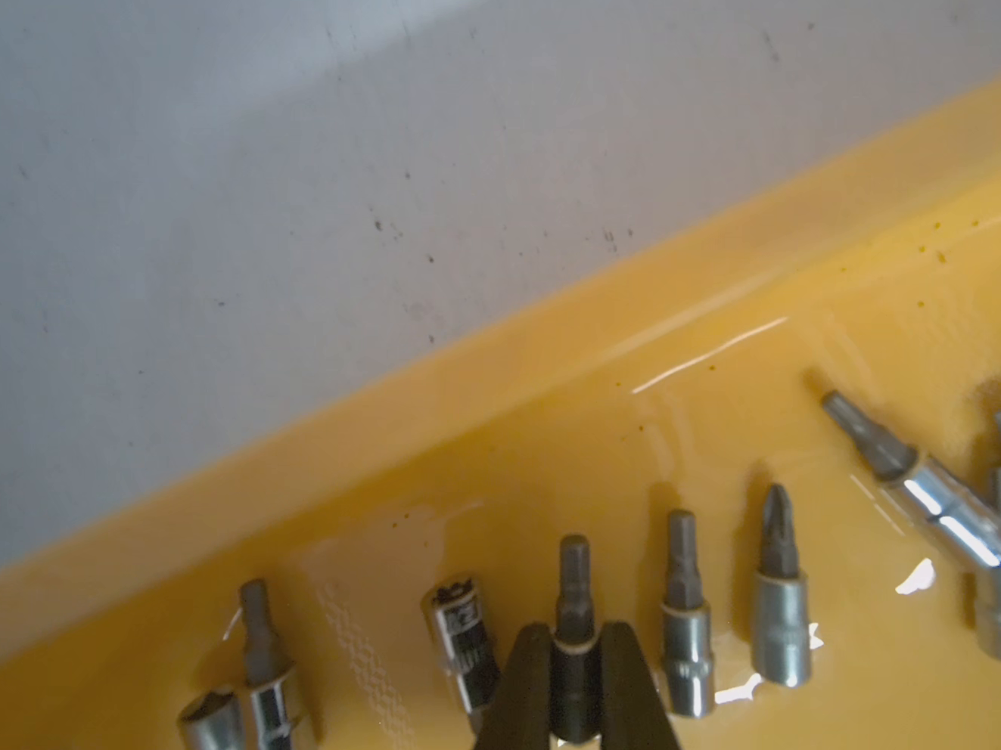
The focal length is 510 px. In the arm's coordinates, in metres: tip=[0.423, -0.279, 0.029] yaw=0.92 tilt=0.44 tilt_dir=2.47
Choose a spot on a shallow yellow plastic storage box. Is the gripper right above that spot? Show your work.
Shallow yellow plastic storage box: pixel (924, 274)
Spot straight below the gripper: (531, 621)
Offset right in the image ≈ 0.079 m
Offset up in the image ≈ 0.061 m
Image right, in the arm's axes = (cos(yaw), sin(yaw)) = (cos(0.92), sin(0.92)) = (0.606, 0.796)
Image up, in the arm's axes = (-sin(yaw), cos(yaw)) = (-0.796, 0.606)
Move = offset right × image right + offset up × image up = 0.079 × (0.606, 0.796) + 0.061 × (-0.796, 0.606) = (-0.001, 0.100) m
Goal = tip + move = (0.423, -0.279) + (-0.001, 0.100) = (0.422, -0.179) m
Length of the move = √((-0.001)² + 0.100²) = 0.100 m
Lined up (within 0.02 m)? 0.100 ≥ 0.02, so no
